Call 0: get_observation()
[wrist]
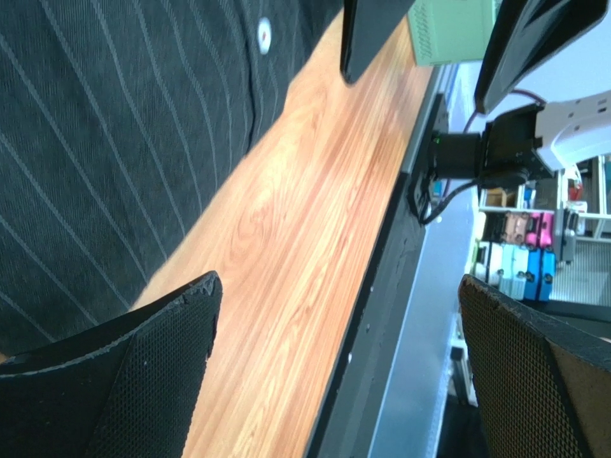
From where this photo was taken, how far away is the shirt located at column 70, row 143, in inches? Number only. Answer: 5.0
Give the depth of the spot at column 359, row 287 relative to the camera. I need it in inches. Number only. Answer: 15.8
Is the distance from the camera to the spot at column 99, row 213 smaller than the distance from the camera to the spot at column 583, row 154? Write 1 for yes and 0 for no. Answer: 1
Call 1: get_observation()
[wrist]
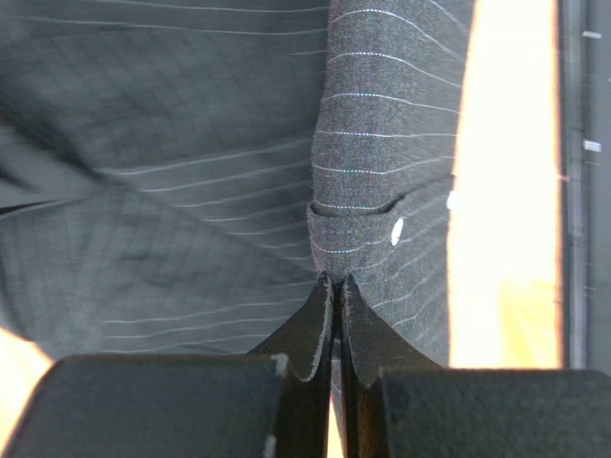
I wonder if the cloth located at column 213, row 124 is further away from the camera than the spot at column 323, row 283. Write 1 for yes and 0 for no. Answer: 1
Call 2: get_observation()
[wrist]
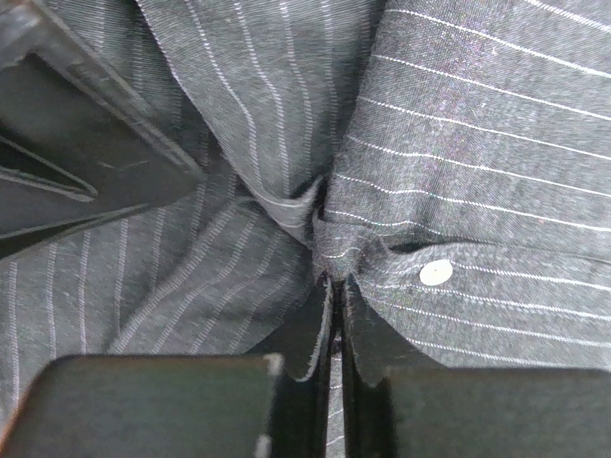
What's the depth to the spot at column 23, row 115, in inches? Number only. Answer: 3.0
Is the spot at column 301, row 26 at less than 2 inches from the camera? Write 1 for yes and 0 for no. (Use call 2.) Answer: 0
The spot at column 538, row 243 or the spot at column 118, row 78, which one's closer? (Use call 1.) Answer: spot at column 118, row 78
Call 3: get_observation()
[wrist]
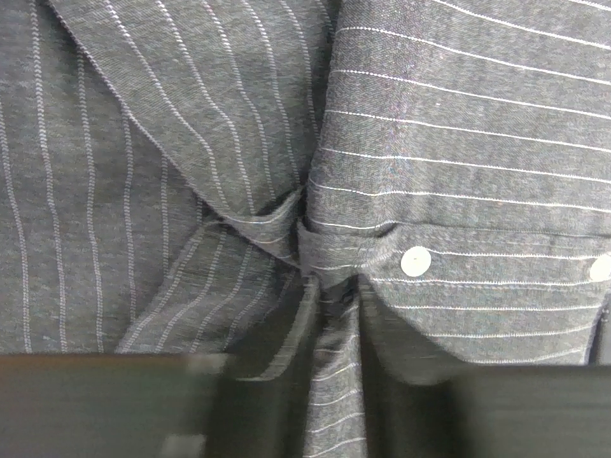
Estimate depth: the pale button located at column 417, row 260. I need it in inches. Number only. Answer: 6.0
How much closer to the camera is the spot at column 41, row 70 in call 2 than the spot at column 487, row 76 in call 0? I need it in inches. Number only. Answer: 4.1
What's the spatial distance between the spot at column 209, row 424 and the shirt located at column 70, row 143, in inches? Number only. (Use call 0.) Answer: 6.1
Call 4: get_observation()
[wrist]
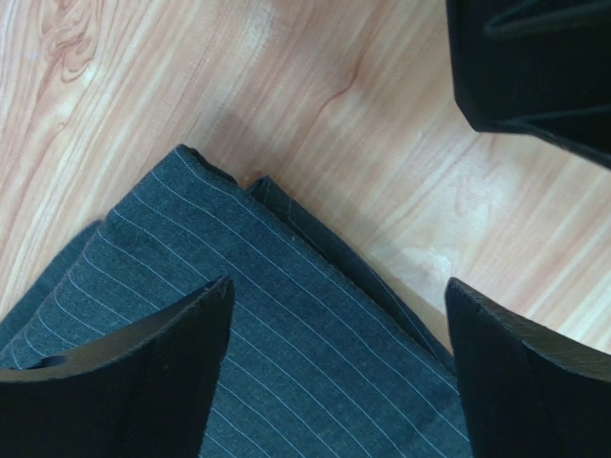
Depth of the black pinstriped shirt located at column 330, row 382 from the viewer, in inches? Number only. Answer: 7.0
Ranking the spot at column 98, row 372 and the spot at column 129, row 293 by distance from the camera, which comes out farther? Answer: spot at column 129, row 293
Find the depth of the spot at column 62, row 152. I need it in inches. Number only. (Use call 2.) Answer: 3.5
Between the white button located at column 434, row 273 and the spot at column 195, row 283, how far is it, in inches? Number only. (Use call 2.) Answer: 3.6
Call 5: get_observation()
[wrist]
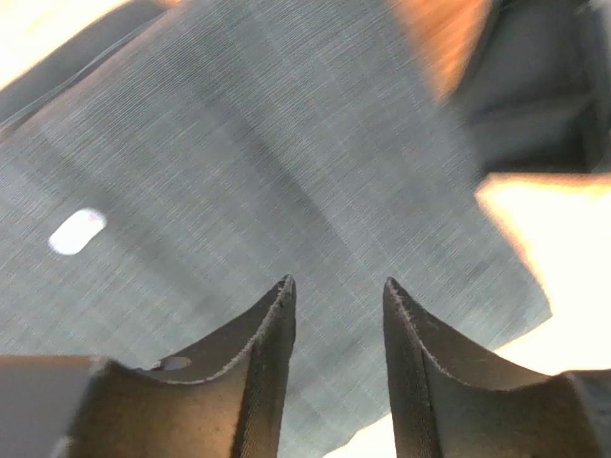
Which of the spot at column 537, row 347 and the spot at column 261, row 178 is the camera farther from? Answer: spot at column 537, row 347
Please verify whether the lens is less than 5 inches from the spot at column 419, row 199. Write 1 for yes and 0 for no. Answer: 0
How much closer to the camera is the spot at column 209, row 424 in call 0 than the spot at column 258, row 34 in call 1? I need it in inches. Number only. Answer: 1.3
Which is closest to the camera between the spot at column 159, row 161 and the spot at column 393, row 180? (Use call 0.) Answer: spot at column 159, row 161
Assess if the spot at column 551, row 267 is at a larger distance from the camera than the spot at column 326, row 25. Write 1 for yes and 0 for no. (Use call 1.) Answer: 1
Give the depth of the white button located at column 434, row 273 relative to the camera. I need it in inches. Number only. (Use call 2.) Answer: 6.1
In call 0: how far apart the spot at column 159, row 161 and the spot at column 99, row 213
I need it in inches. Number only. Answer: 1.2
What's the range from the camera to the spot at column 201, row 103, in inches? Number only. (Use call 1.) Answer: 9.9
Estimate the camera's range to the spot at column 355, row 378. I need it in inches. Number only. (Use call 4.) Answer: 6.9
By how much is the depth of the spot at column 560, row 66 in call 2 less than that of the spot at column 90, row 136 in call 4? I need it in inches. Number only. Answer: 2.4
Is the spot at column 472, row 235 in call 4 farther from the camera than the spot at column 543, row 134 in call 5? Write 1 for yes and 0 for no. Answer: 1
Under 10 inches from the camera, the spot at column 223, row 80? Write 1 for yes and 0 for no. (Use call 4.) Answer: 1
